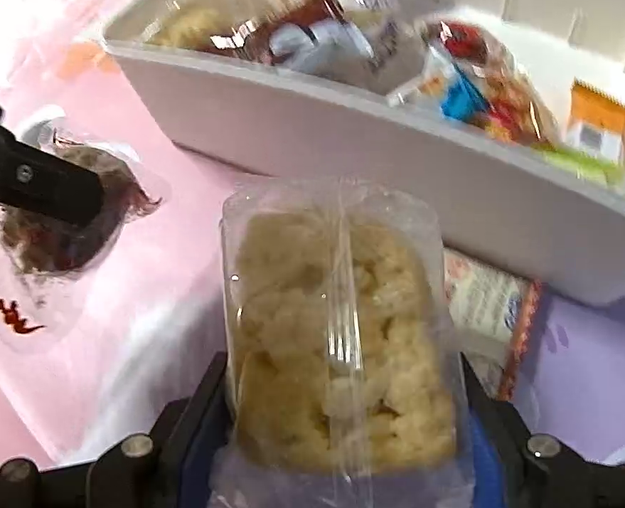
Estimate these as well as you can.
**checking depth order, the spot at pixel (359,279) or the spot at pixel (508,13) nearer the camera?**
the spot at pixel (359,279)

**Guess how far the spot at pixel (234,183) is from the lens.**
9.8 inches

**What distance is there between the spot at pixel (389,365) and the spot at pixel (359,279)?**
0.9 inches

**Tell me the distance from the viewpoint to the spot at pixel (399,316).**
4.2 inches

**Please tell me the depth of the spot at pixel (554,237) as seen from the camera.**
6.1 inches

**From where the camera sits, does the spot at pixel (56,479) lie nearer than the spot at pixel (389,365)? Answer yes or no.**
yes

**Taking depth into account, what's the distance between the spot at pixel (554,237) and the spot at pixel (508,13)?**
9.6 inches

